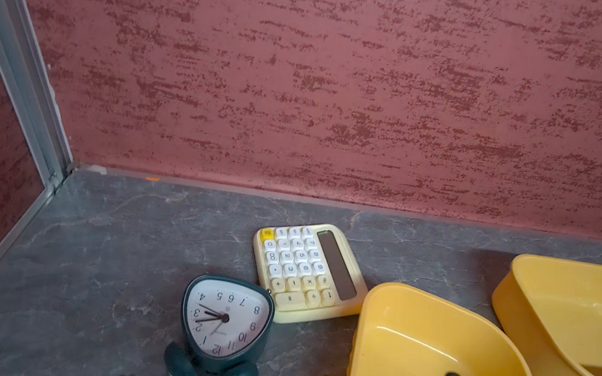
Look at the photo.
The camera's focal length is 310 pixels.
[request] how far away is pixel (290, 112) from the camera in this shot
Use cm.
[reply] 44.9 cm
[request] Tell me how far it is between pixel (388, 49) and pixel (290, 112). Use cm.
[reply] 14.6 cm
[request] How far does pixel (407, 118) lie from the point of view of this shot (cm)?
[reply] 46.4 cm
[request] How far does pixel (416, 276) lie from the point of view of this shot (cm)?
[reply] 43.1 cm
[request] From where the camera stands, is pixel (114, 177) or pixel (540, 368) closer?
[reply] pixel (540, 368)
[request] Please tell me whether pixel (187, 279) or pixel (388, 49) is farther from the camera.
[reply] pixel (388, 49)
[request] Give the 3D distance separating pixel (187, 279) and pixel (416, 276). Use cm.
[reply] 30.8 cm
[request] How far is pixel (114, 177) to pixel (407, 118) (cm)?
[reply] 43.5 cm
